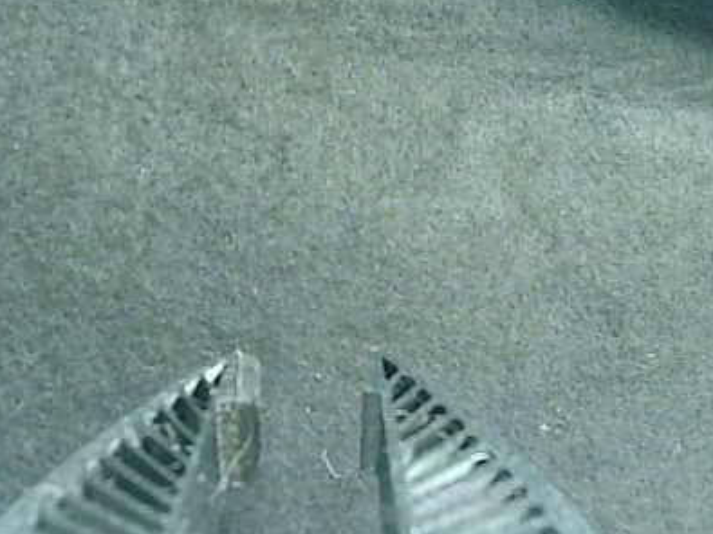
Q1. Distance from camera: which is greater, the surface at (109, 331) or the surface at (518, 208)?
A1. surface at (518, 208)

Q2. I need to know if the surface at (712, 341) is closer than 8.3 cm to the camera.
A2. No

Q3. Which one is less deep in the scene, the surface at (239, 507) or the surface at (587, 55)?
A3. surface at (239, 507)

